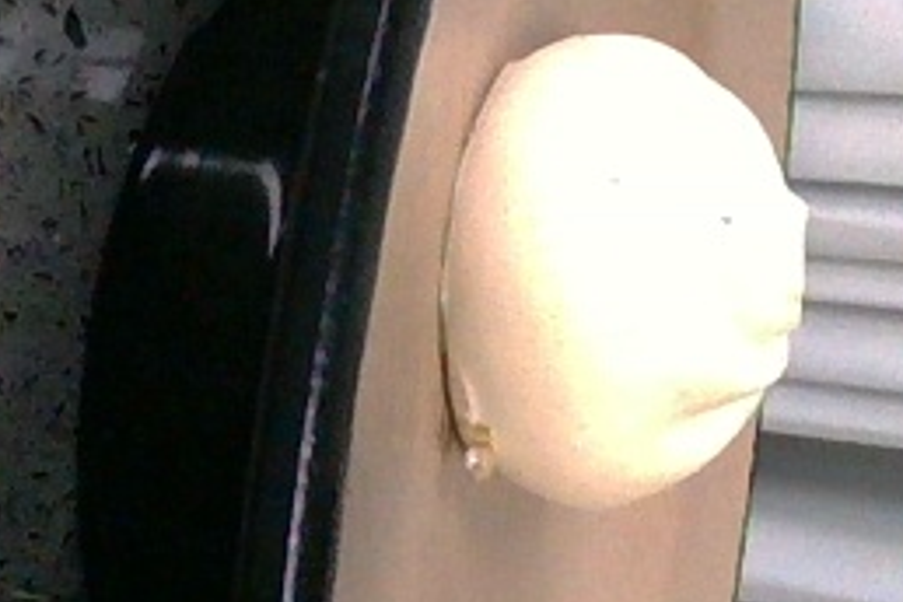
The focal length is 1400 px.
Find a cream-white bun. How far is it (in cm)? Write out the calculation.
Position in the image: (624, 264)
Opposite edges: (623, 36), (623, 502)
Apparent span = 502 - 36 = 466 px
Physical span ≈ 5.3 cm
Distance from the camera = focal length · physical span / apparent span = 1400 · 5.3 / 466 = 15.9 cm
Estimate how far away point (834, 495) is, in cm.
63.7
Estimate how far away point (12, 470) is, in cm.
12.3
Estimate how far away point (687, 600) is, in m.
0.252
